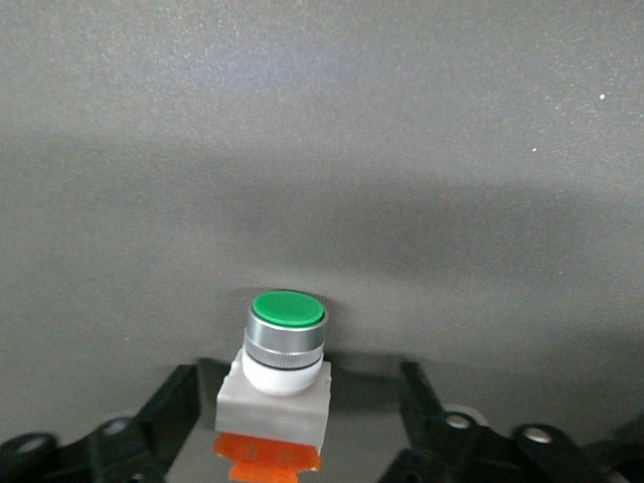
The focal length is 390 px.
Question: Could you estimate how far the green-capped white-grey button located at [285, 347] is from the fingertips of the gripper?
Answer: 4.8 centimeters.

